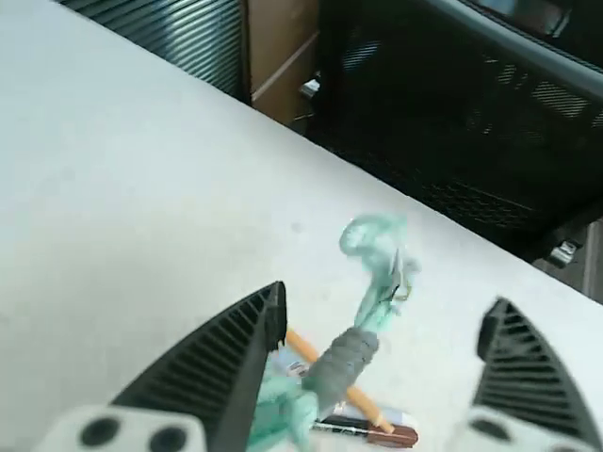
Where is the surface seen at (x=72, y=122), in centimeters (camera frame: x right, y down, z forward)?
(-24.9, -10.8, 44.5)

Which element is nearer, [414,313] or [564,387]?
[564,387]

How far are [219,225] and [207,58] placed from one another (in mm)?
931

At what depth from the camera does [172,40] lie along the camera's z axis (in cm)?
104.0

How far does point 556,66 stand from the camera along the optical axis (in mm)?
365

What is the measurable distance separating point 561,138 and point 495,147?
0.080m

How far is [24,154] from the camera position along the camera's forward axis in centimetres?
41.0

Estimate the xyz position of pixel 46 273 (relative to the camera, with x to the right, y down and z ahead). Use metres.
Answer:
(-0.215, 0.038, 0.347)

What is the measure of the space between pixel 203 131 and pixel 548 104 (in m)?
0.365

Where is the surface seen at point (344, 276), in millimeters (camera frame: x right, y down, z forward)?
(32, 48, 404)

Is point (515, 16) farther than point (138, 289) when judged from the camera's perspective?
Yes

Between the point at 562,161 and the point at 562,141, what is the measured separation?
0.111ft

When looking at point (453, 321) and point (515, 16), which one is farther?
point (515, 16)

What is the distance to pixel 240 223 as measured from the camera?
1.361 feet

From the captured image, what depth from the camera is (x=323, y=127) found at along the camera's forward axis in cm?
72.5

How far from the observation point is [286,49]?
128.9cm

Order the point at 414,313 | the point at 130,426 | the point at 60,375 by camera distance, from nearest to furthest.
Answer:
the point at 130,426 → the point at 60,375 → the point at 414,313

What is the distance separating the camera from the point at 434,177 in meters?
0.632

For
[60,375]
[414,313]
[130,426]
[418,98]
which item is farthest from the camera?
[418,98]

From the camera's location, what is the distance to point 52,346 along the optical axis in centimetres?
31.6

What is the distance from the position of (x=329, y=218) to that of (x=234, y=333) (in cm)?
34.1

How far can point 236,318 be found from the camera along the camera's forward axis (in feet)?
0.351
